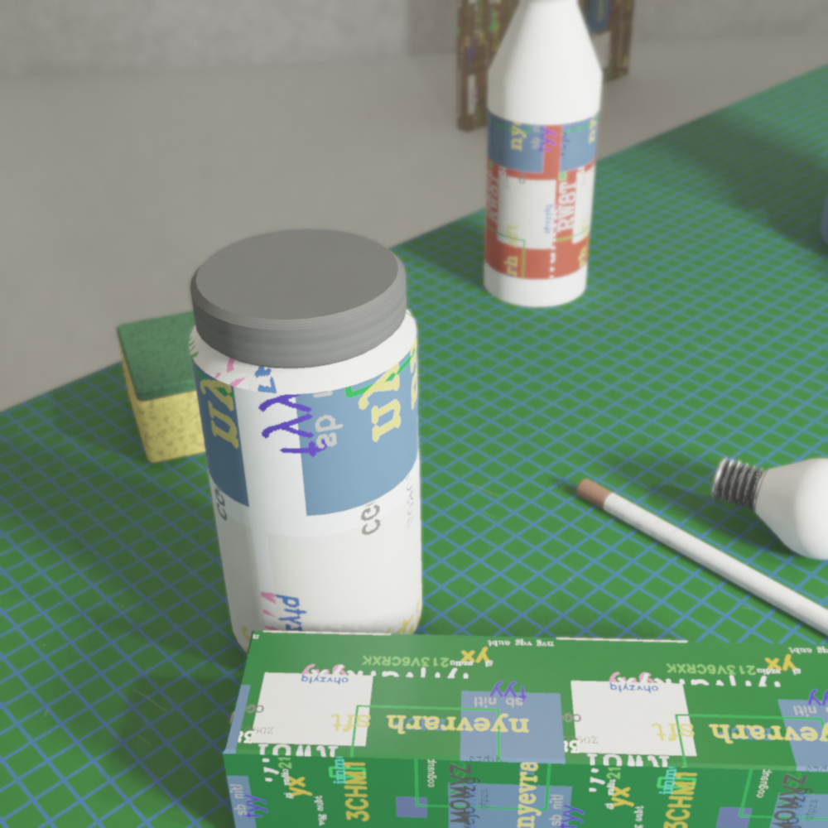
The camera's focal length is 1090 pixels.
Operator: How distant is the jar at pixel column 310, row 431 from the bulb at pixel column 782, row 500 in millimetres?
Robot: Around 188 millimetres
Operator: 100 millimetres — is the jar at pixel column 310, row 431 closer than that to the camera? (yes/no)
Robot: No
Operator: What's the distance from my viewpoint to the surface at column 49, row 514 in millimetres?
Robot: Around 434 millimetres
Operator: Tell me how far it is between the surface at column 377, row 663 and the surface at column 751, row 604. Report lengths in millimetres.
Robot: Around 148 millimetres
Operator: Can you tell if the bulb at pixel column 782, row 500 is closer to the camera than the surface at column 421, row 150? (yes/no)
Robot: Yes
